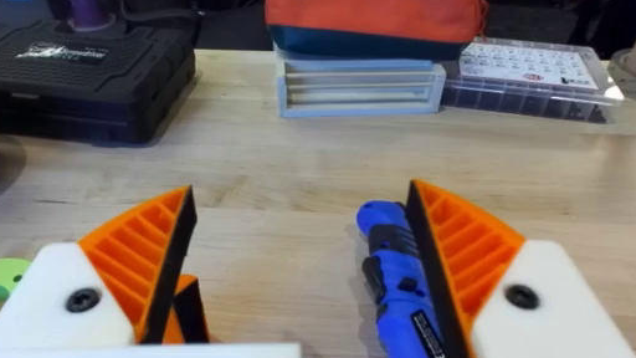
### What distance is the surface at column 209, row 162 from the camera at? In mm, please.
447 millimeters

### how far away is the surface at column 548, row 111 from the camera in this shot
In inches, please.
20.7 inches

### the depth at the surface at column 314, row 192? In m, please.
0.422 meters

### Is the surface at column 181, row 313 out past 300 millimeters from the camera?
No

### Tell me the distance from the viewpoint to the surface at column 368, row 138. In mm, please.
488 millimeters

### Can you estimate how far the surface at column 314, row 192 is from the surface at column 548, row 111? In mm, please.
296 millimeters

